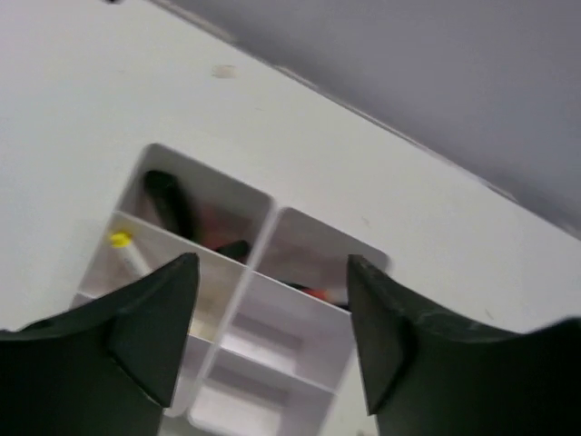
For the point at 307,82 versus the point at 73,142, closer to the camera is the point at 73,142.
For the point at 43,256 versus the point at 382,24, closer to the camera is the point at 43,256.
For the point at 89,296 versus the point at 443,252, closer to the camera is the point at 89,296.
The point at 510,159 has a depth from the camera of 21.7 inches.
